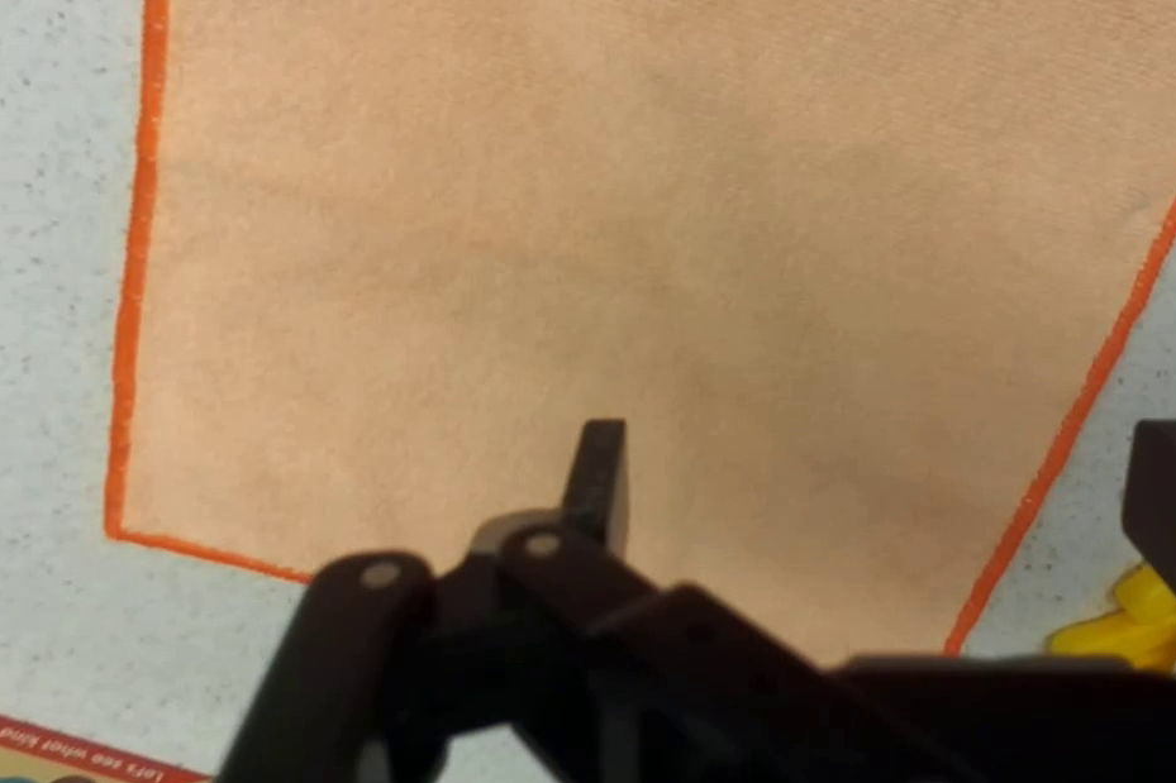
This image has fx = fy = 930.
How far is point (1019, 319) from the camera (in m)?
0.271
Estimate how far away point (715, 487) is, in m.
0.291
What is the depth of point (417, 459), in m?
0.285
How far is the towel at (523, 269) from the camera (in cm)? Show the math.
Physical size ≈ 29.3 cm
Edges: (125, 269), (1158, 269)
Size in the image = 1158 − 125 = 1033 px
Depth = focal length × physical size / size in the image = 930 × 29.3 / 1033 = 26.4 cm
